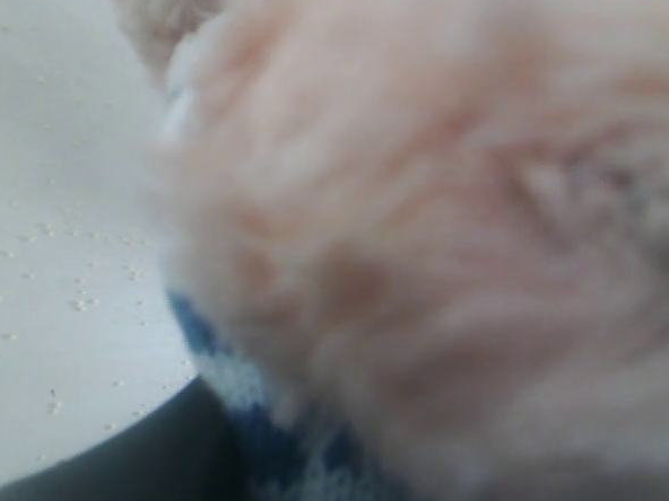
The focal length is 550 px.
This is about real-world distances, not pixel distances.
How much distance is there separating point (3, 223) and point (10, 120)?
36 mm

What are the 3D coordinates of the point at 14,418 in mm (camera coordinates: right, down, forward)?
(-100, 52, 179)

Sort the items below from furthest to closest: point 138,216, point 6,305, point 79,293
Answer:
point 138,216, point 79,293, point 6,305

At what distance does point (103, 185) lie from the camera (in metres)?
0.216

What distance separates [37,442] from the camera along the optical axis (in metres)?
0.184

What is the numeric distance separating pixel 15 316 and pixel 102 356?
0.113 ft

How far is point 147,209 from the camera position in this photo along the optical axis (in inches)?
9.11

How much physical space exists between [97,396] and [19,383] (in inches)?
1.11

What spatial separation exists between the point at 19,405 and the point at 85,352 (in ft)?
0.088

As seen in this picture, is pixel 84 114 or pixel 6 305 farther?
pixel 84 114

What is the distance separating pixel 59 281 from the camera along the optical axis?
197 mm

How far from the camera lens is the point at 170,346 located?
0.764 ft

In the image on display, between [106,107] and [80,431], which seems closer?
[80,431]

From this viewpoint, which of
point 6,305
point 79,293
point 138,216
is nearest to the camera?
point 6,305

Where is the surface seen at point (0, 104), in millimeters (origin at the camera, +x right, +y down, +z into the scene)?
(-111, -49, 187)

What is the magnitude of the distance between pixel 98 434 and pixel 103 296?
4.9 centimetres

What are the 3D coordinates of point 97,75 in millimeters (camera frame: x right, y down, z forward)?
(-93, -69, 219)

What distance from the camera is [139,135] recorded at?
0.232m

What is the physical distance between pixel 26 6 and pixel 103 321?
0.380ft

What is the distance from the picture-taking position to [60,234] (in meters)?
0.199

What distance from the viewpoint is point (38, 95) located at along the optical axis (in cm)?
19.9

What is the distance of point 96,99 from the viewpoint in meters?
0.217

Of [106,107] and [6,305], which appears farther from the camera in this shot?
[106,107]
